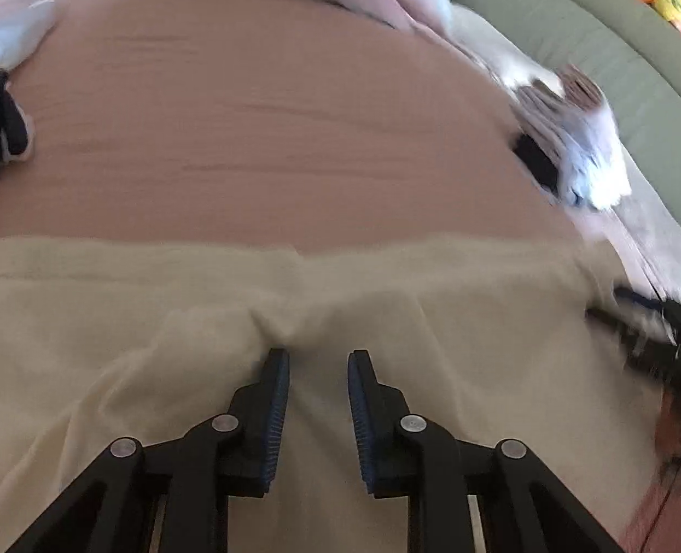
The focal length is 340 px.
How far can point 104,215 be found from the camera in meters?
0.14

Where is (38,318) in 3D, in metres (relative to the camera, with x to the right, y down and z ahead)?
(-0.125, 0.019, 0.097)

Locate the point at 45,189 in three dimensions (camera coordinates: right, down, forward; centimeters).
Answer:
(-15.9, -4.7, 12.5)

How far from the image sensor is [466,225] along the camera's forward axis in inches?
9.43

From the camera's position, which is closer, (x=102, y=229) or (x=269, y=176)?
(x=102, y=229)

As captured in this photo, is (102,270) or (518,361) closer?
(102,270)

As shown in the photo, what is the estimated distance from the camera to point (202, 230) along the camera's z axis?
0.15 m

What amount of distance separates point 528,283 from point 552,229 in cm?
18.2

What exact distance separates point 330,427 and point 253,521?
5.0cm

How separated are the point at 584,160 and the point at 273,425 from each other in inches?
19.16

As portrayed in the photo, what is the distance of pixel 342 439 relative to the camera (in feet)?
0.40

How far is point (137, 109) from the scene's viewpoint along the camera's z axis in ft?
0.59

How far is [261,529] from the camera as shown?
0.324 feet

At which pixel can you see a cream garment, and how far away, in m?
(156,312), 0.121 m

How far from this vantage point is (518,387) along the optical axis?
156mm

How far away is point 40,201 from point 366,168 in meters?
0.21

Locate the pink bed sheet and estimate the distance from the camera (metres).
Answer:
(239, 116), 0.210 metres

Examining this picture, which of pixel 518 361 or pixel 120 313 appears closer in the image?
pixel 120 313

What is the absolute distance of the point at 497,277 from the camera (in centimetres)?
17.5
